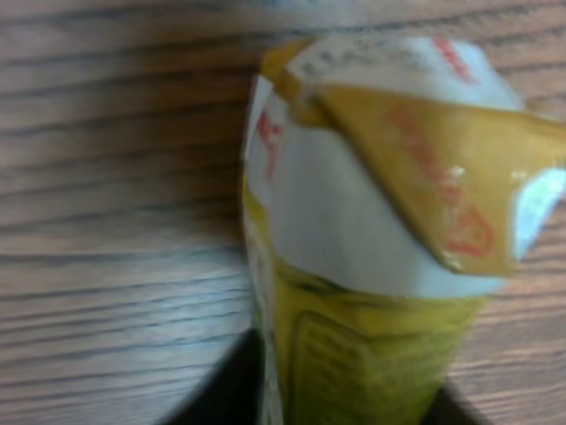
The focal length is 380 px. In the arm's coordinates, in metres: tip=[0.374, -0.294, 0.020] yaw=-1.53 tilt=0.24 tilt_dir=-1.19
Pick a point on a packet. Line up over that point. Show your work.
Packet: pixel (408, 177)
Spot straight below the gripper: (296, 293)
Offset right in the image ~ 0.010 m
Offset up in the image ~ 0.050 m
Image right, in the arm's axes = (cos(yaw), sin(yaw)) = (cos(-1.53), sin(-1.53)) = (0.041, -0.999)
Image up, in the arm's axes = (-sin(yaw), cos(yaw)) = (0.999, 0.041)
Move = offset right * image right + offset up * image up = 0.010 * (0.041, -0.999) + 0.050 * (0.999, 0.041) = (0.050, -0.008) m
Target = tip + move = (0.374, -0.294) + (0.050, -0.008) = (0.424, -0.302) m
Distance to move = sqrt(0.050**2 + (-0.008)**2) = 0.051 m
Lined up before the move (within 0.02 m)? 0.051 >= 0.02, so no
